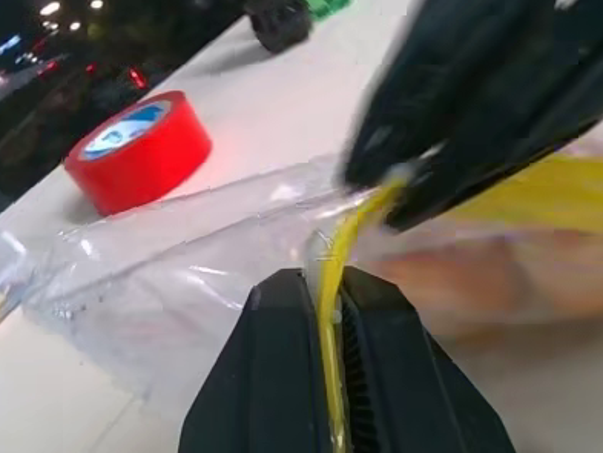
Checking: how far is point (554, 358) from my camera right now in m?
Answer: Approximately 0.183 meters.
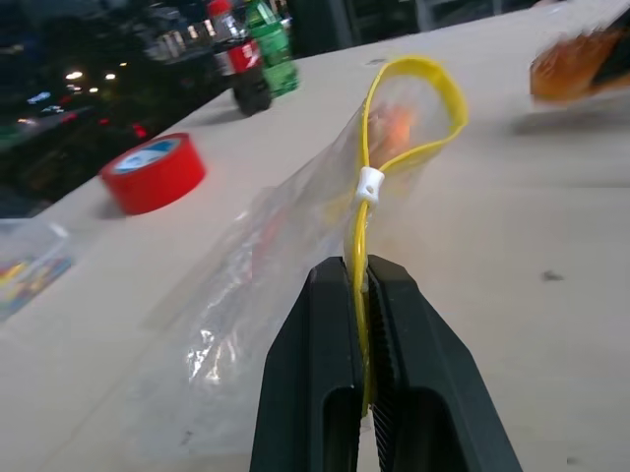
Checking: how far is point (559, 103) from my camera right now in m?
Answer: Approximately 0.294 meters.
